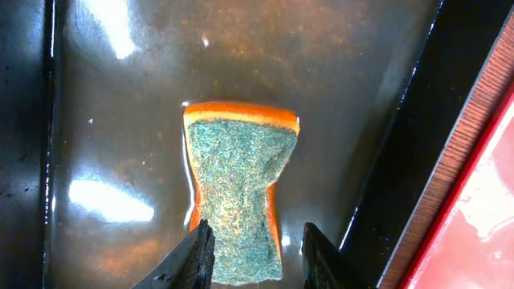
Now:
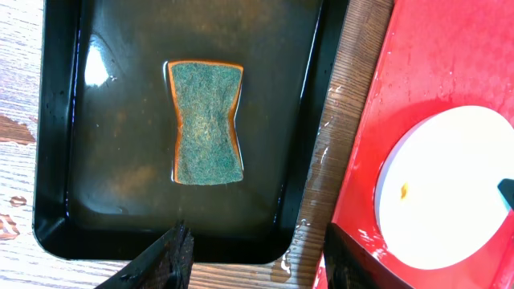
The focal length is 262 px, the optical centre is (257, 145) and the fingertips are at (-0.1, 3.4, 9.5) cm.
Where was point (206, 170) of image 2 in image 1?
[232, 268]
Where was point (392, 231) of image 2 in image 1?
out of view
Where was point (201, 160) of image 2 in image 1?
[225, 256]
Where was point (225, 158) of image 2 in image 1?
[259, 250]
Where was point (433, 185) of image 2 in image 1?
out of view
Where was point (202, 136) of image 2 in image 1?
[229, 228]
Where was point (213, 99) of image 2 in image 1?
[249, 176]
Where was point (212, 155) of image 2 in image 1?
[241, 251]
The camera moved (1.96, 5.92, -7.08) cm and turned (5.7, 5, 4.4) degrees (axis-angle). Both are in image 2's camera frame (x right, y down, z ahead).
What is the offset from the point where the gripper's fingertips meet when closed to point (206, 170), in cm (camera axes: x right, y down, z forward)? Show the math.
In image 1: (232, 268)
Lens distortion: small
With the camera's turn undone = (232, 268) rotated by (-5.7, -5, -4.4) degrees = (218, 306)
Disparity in y = 306 - 170 = 136 px
Pixels from centre = 306 - 145 = 161 px
Depth = (focal length * move down - pixels from centre * move ahead) / disparity = (262 * 5.92 - 161 * (-7.08)) / 136 = (1551.04 - (-1139.88)) / 136 = 2690.92 / 136 = 19.8 cm
Right of the camera = (x - centre x) * depth / focal length = (206 - 257) * 19.8 / 262 = -3.9 cm
Down from the camera = (y - centre y) * depth / focal length = (170 - 145) * 19.8 / 262 = 1.9 cm
From the fingertips = (right, down, depth) - fingertips = (-3.9, 1.9, 19.8) - (-0.1, 3.4, 9.5) = (-3.8, -1.5, 10.3) cm
Would closing now pinch that exact spot? no
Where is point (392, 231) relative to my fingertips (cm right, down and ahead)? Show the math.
In image 1: out of view, so can't triangulate
Depth: about 27.9 cm
Right of the camera: about 14.5 cm
Down from the camera: about 9.3 cm
From the fingertips = (right, down, depth) - fingertips = (14.5, 9.3, 27.9) - (-0.1, 3.4, 9.5) = (14.6, 5.9, 18.4) cm
Would closing now pinch that exact spot? no
